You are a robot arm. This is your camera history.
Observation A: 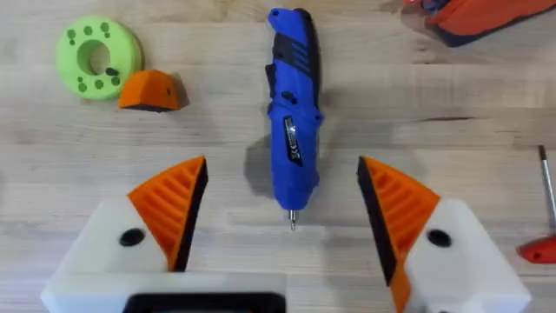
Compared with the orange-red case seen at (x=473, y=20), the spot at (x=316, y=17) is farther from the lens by 5.6 cm.
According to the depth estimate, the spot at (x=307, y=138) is 31.5 cm from the camera.
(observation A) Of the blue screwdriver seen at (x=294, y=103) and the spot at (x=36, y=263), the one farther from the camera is the spot at (x=36, y=263).
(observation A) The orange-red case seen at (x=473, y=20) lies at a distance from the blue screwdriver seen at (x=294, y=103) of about 17.7 cm.
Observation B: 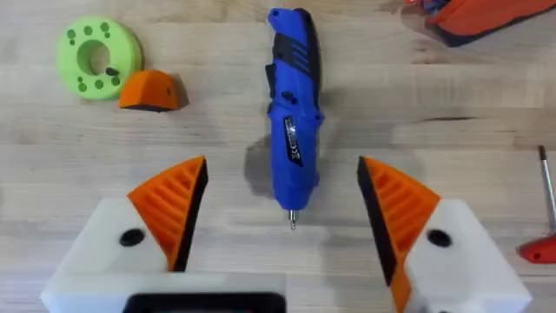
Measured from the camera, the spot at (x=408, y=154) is 34.8 cm away.
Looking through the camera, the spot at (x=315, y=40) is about 31.8 cm away.
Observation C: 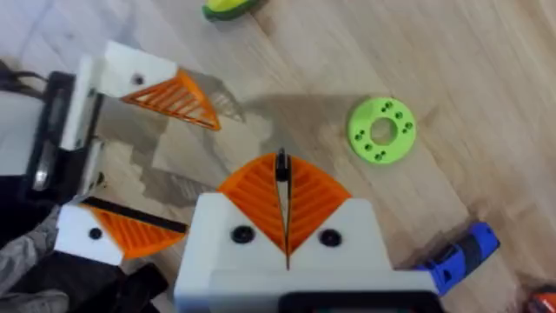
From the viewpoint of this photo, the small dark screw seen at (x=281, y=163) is 18.7 cm away.
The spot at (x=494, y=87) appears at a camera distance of 43.7 cm.
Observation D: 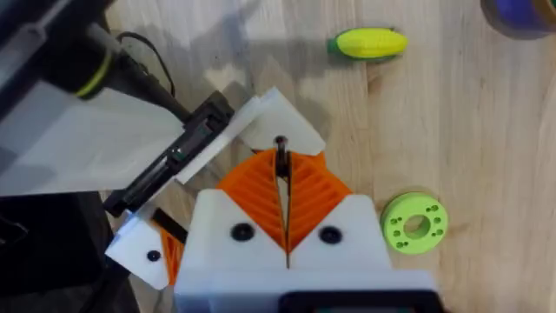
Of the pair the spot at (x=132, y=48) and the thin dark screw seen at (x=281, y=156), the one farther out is the spot at (x=132, y=48).
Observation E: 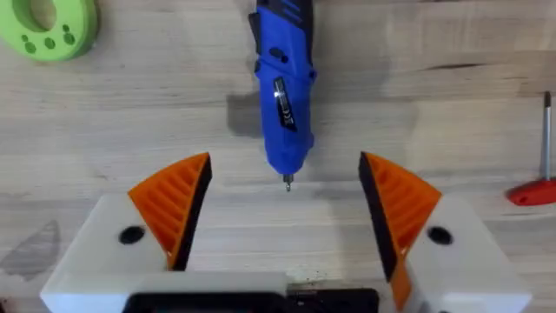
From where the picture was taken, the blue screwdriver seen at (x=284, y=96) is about 27.9 cm away.
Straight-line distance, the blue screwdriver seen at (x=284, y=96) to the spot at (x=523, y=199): 29.6 cm.
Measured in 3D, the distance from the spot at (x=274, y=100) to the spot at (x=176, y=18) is 12.1 cm.
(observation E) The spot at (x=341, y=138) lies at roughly 33.8 cm from the camera.
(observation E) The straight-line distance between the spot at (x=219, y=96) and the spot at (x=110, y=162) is 14.3 cm.
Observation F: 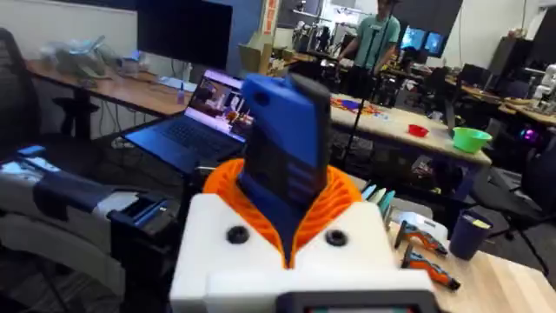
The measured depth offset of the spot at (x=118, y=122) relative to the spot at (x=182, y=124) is 154.1 cm.
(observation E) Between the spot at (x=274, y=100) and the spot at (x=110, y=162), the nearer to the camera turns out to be the spot at (x=274, y=100).
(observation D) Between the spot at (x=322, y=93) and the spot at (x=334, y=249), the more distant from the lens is the spot at (x=322, y=93).
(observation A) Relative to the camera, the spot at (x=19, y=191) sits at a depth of 37.8 cm.
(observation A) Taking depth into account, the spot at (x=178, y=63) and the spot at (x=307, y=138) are 17.0 cm apart.
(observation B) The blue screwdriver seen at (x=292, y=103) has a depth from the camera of 31.1 cm.
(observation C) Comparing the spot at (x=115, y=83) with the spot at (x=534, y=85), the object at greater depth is the spot at (x=534, y=85).
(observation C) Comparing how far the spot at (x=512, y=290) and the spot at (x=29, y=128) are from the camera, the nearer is the spot at (x=29, y=128).
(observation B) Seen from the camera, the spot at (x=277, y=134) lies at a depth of 31.6 cm.
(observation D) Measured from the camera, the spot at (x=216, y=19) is 35.9 cm away.
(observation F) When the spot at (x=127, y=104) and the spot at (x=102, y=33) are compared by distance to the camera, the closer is the spot at (x=127, y=104).
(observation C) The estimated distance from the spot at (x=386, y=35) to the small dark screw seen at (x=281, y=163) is 31.4 cm.
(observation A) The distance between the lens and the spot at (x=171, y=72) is 35.5 cm.
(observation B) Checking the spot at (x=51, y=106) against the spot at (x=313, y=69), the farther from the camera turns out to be the spot at (x=51, y=106).
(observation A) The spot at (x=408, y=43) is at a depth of 33.8 cm.
